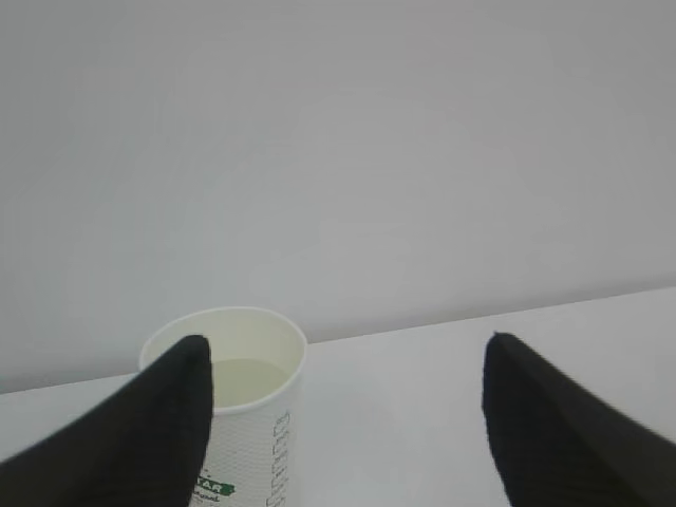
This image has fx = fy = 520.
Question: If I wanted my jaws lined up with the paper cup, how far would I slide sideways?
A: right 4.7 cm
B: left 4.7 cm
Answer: B

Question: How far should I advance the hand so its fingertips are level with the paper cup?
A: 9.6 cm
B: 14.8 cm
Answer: A

